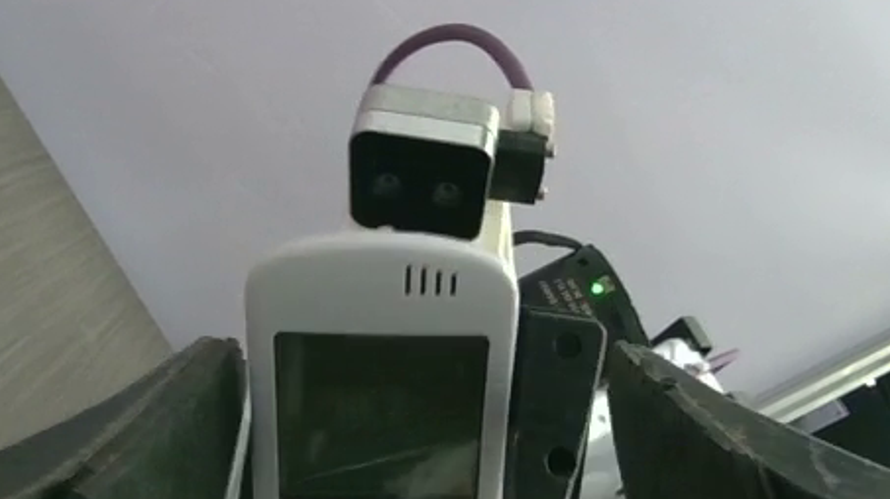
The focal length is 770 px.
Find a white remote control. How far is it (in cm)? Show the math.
Location: (382, 331)
Endpoints: (254, 479), (501, 479)
Size in pixels = 501 - 254 = 247 px
Real size: about 4.7 cm
Distance from the camera = focal length * real size / size in pixels = 770 * 4.7 / 247 = 14.7 cm
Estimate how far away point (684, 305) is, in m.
0.82
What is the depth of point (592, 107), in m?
0.76
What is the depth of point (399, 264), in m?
0.13
